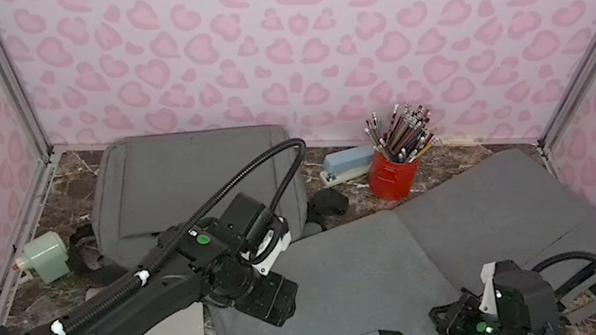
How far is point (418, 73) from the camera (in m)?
1.129
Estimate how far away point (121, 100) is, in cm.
117.4
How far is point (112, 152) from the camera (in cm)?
114.9
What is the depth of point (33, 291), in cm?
100.8
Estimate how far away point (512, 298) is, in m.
0.637
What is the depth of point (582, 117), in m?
1.166
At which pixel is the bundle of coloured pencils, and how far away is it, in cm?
(408, 134), 104.5 cm
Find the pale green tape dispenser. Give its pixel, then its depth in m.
(45, 254), 0.961 m
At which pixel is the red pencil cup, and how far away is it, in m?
(390, 180), 1.084 m
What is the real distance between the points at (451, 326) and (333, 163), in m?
0.477
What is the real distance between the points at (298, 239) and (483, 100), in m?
0.540
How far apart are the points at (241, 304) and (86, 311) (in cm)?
27.0
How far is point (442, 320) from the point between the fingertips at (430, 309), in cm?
9.6
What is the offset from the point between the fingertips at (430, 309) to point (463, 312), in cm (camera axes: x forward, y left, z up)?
-10.4, -1.3, 1.9
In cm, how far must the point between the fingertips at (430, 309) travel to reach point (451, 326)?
11.1
